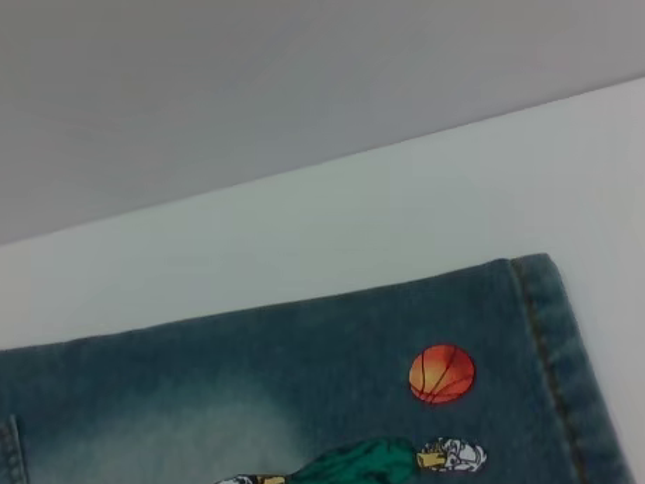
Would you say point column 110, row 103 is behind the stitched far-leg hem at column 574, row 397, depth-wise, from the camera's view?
Yes
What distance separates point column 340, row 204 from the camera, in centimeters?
43.6 centimeters
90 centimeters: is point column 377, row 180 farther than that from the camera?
No
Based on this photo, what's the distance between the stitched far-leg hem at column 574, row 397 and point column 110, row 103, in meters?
0.276 meters
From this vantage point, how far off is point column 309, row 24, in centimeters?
40.1 centimeters
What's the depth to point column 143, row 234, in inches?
19.1 inches
